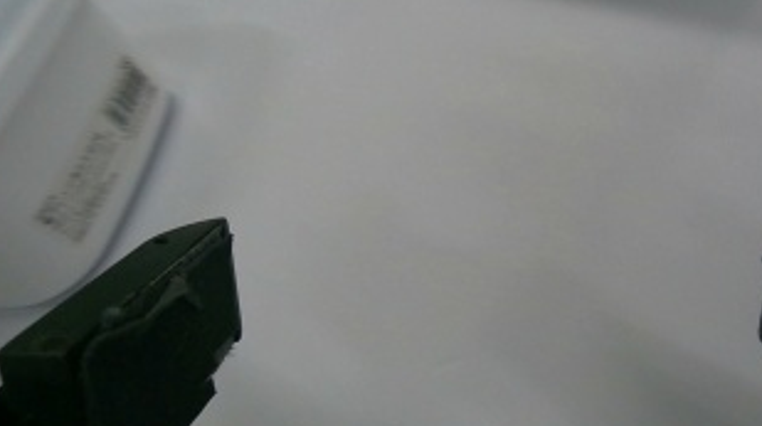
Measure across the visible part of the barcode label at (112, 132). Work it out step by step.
Physical size ≈ 6.3 cm
Edge pixels: (57, 232), (144, 75)
Apparent size = √((144 − 57)² + (232 − 75)²) = 179 px
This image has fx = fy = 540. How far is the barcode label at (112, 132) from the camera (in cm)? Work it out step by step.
Depth = focal length × physical size ÷ apparent size = 540 × 6.3 ÷ 179 = 19.0 cm
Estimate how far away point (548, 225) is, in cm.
15.5
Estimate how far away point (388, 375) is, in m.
0.145
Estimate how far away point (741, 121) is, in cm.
15.5
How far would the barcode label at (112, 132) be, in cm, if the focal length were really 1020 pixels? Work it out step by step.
Depth = focal length × physical size ÷ apparent size = 1020 × 6.3 ÷ 179 = 35.9 cm
